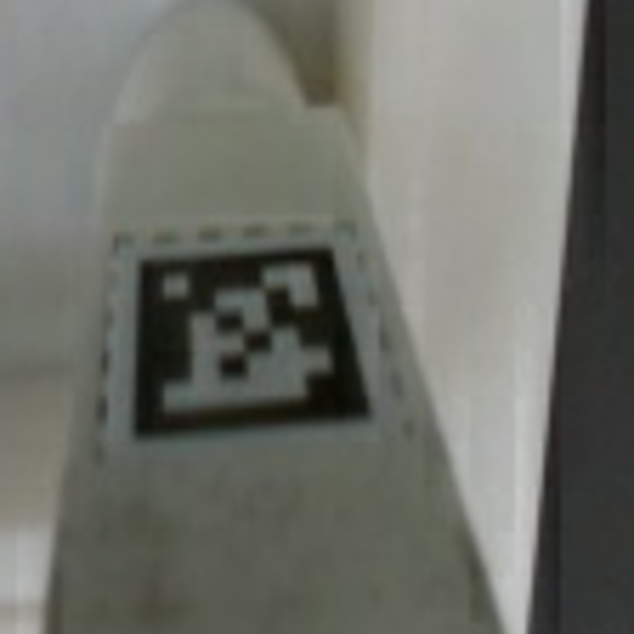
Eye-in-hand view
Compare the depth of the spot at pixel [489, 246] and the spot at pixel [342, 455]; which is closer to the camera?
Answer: the spot at pixel [342, 455]
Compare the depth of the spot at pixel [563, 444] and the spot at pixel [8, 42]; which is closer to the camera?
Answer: the spot at pixel [8, 42]
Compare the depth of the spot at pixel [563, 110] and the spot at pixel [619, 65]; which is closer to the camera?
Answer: the spot at pixel [563, 110]
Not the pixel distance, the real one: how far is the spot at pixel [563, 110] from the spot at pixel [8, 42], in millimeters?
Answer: 80 millimeters
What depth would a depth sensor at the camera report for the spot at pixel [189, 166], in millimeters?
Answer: 107 millimeters
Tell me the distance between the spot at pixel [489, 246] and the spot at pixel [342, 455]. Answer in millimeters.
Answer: 54 millimeters
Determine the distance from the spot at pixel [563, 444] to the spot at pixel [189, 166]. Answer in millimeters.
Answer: 89 millimeters
